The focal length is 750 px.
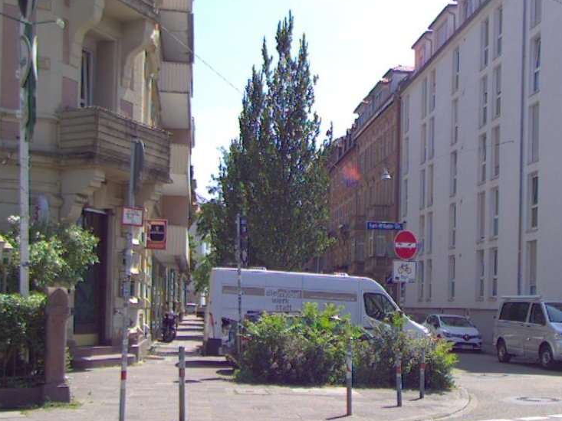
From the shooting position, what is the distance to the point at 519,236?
31.2 meters

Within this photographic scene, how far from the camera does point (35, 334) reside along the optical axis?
10.3 meters

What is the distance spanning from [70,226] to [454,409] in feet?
26.4

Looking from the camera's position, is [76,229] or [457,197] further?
[457,197]

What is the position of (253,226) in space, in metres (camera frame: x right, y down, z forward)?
(-0.93, 0.54, 26.02)

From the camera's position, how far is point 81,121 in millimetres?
15955

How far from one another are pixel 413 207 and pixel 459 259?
917cm

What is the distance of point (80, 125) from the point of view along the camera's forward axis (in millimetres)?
16005

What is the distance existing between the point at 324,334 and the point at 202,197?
144 feet

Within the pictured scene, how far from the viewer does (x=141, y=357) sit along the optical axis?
17.2 meters

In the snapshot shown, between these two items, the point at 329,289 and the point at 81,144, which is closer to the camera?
the point at 81,144

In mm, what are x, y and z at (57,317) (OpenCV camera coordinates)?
(-3035, 1405, 10312)

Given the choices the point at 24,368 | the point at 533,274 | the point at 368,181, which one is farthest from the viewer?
the point at 368,181

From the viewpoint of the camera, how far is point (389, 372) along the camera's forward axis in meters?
14.2

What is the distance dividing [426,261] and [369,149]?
17.5 m

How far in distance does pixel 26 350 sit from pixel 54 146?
626 centimetres

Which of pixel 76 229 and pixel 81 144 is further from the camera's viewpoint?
pixel 81 144

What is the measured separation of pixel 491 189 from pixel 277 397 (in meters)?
26.6

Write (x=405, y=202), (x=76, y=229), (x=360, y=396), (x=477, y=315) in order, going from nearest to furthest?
1. (x=360, y=396)
2. (x=76, y=229)
3. (x=477, y=315)
4. (x=405, y=202)

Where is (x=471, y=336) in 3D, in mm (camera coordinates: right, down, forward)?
(7444, 4751, 29009)

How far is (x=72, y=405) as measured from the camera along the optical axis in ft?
30.5

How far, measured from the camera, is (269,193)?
26.0 m

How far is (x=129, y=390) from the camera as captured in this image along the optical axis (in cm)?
1069
